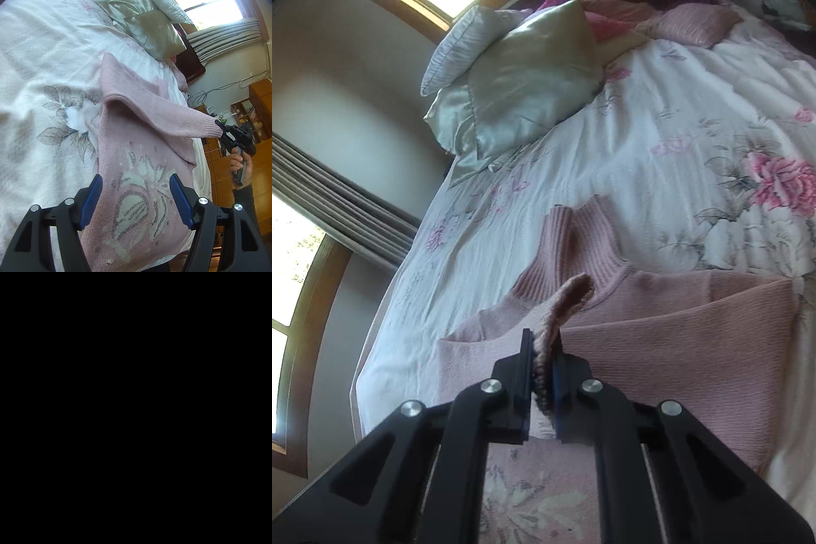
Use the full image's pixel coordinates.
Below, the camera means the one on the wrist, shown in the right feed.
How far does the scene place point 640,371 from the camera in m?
0.230

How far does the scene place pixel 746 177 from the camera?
22.7 cm

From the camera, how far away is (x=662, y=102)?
1.333ft

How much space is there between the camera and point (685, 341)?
0.701ft

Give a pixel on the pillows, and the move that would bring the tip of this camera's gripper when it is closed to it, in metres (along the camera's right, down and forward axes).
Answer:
(523, 92), offset (-0.056, -0.540, 0.462)

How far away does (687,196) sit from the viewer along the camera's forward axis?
10.91 inches

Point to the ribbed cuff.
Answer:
[573,293]

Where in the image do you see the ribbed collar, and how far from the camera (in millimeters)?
[581, 243], 353 millimeters

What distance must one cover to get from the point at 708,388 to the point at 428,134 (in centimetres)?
226.2

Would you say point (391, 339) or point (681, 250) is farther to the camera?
point (391, 339)

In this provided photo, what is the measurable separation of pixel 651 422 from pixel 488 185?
746 millimetres

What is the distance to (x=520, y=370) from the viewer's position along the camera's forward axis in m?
0.095

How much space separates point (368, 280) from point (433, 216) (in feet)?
2.482

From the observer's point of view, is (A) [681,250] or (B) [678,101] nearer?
(A) [681,250]

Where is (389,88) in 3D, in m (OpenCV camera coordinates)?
(-1.256, -1.508, 1.410)

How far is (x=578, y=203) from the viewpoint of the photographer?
397 millimetres

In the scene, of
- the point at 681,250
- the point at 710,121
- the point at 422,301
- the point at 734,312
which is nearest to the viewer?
the point at 734,312

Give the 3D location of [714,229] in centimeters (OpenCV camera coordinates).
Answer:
(19.2, -4.8, 24.0)

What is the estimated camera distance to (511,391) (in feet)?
0.273

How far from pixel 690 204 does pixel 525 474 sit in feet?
1.303
